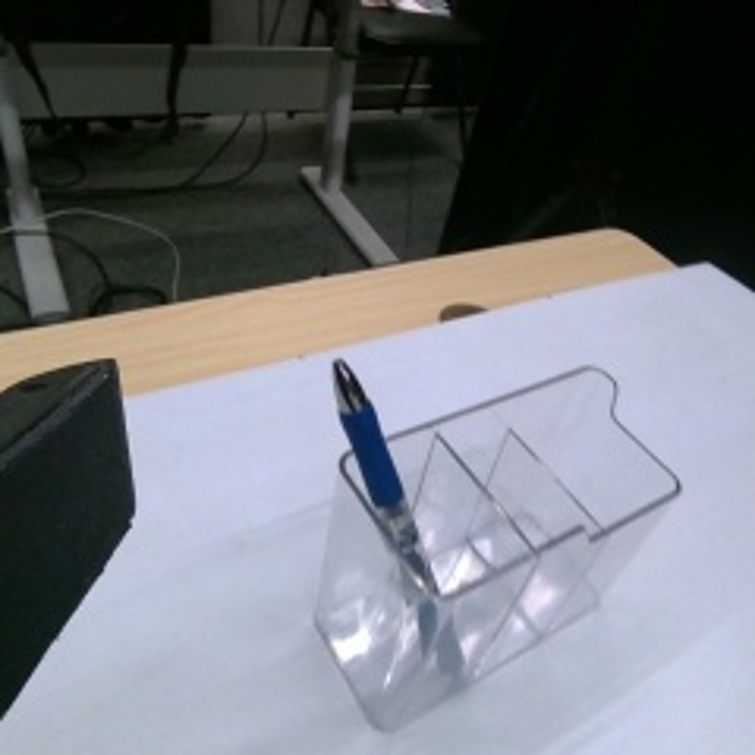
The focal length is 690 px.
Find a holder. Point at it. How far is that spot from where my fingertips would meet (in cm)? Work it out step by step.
Where the fingertips would meet: at (476, 390), depth ≈ 11.2 cm
Holder: at (539, 486), depth ≈ 27.8 cm
Ahead = object depth - fingertip depth = 27.8 - 11.2 = 16.6 cm
Right of the fingertips ≈ 4.1 cm
Down from the fingertips ≈ 4.2 cm
Straight-line distance = √(ahead² + right² + down²) = √(16.6² + 4.1² + 4.2²) = 17.6 cm
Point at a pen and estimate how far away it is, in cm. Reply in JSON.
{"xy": [357, 413], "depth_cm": 21.5}
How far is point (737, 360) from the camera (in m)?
0.497
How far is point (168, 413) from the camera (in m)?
0.360
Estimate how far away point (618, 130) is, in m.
1.343
